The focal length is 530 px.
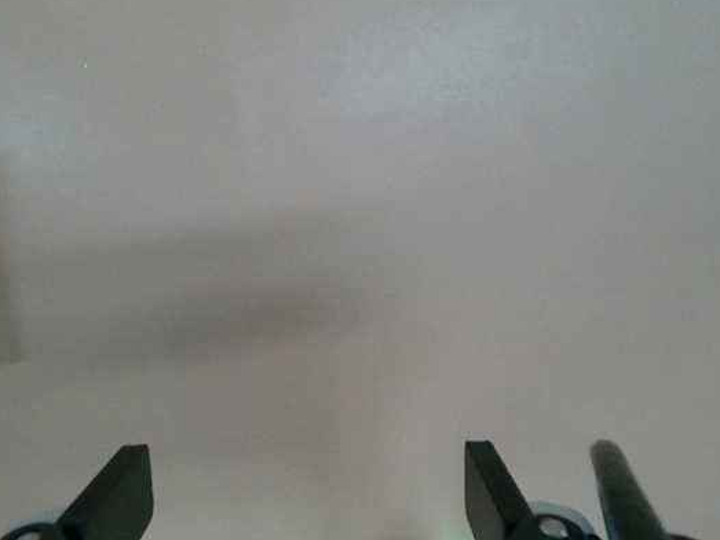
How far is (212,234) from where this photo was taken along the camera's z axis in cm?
60.4

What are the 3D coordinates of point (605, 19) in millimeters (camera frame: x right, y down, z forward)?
(255, -261, 553)

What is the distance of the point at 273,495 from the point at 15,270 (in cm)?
42.0

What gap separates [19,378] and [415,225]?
52.0 centimetres

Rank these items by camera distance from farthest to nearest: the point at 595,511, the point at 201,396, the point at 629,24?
the point at 595,511
the point at 201,396
the point at 629,24

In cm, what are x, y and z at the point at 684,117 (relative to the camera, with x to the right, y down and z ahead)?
(35.1, -16.5, 57.9)

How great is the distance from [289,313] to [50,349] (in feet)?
0.981

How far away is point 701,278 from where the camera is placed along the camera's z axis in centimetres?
62.4

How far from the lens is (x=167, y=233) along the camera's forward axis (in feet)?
1.978

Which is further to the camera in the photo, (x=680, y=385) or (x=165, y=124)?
(x=680, y=385)

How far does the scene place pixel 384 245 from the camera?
0.610 meters

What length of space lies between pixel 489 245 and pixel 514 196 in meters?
0.062

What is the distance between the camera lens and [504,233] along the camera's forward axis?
60.8 centimetres

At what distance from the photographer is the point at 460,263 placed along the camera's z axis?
616 mm

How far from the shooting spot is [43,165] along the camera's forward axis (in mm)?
582

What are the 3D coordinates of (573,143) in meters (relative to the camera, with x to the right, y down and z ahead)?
(0.233, -0.138, 0.584)

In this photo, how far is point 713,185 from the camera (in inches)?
23.51

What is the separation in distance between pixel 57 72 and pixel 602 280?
0.652 metres

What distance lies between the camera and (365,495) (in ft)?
2.269

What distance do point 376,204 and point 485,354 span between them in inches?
8.80

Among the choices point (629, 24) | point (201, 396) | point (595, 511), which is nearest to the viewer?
point (629, 24)

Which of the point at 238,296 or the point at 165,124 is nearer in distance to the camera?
the point at 165,124

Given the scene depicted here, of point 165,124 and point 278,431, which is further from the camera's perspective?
point 278,431
